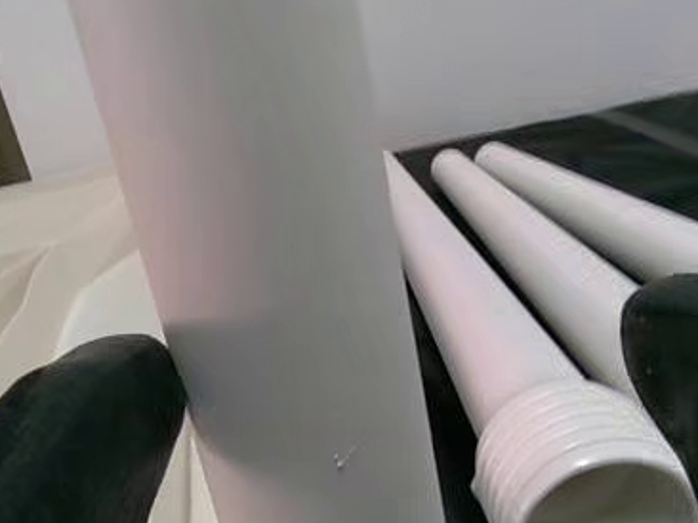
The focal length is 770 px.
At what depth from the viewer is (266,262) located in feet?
0.292

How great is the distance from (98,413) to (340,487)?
36 millimetres

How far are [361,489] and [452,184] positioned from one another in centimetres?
35.7

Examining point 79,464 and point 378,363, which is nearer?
point 79,464

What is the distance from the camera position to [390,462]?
0.101m

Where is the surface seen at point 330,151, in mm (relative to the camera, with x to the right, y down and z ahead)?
(-2, -13, 89)

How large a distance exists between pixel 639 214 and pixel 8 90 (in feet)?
1.357

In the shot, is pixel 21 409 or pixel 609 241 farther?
pixel 609 241

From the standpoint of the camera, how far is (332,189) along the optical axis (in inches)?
3.52

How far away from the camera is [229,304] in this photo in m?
0.091

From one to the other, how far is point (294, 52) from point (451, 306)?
0.641ft

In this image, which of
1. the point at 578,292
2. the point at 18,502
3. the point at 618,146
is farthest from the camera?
the point at 618,146

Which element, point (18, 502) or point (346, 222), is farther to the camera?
point (346, 222)

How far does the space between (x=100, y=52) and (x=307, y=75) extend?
24 mm

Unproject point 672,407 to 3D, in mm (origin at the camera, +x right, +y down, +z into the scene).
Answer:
(38, 17, 90)

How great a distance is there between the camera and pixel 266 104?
3.29 inches

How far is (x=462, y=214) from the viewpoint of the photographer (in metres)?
0.431

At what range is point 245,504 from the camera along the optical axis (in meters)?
0.103

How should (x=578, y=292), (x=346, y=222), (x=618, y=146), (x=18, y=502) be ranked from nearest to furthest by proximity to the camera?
(x=18, y=502)
(x=346, y=222)
(x=578, y=292)
(x=618, y=146)

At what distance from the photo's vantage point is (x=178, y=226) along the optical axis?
0.294 feet

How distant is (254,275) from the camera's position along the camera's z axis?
90 mm

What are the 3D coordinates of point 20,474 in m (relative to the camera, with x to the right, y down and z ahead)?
(-0.028, 0.018, 0.064)

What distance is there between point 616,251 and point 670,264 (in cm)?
3.8
